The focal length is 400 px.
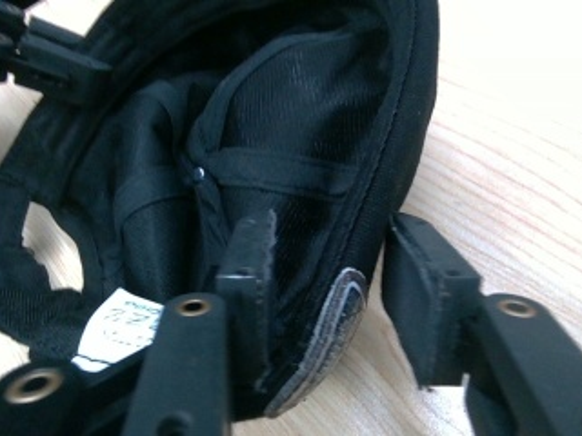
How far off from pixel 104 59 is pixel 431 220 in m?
0.180

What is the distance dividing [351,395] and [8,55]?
0.200 m

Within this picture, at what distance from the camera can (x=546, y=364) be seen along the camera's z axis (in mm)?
54

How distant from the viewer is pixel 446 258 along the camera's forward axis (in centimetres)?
7.5

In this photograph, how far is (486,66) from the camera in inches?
7.69

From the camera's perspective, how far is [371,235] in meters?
0.085

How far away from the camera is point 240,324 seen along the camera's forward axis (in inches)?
2.85

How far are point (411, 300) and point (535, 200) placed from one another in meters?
0.104

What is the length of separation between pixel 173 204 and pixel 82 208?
0.066 meters

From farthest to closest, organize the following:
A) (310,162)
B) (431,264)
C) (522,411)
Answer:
(310,162), (431,264), (522,411)

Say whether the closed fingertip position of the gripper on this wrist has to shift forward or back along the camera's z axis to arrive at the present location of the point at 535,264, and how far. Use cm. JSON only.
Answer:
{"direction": "forward", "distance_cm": 2.6}

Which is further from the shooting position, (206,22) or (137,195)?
(206,22)

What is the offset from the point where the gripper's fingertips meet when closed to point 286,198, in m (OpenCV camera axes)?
(-0.012, -0.012, 0.008)

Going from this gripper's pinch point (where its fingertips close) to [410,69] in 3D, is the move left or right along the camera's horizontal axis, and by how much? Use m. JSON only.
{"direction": "right", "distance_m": 0.018}

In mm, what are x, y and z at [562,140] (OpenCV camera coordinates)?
(114, -32, 163)

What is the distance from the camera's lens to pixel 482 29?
8.26 inches

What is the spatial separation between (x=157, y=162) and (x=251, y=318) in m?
0.120

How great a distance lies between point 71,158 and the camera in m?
0.200

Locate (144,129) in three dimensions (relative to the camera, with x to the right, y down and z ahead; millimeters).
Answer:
(-66, -40, 179)

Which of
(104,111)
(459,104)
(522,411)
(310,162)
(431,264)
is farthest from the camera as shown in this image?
(104,111)

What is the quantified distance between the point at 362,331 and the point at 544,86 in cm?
14.3

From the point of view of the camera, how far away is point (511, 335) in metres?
0.060

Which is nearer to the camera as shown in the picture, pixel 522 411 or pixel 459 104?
pixel 522 411

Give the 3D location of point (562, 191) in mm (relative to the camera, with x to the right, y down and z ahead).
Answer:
(105, -10, 150)

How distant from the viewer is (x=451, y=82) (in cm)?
19.4

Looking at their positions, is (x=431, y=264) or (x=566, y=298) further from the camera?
(x=566, y=298)

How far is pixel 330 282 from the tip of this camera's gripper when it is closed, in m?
0.032
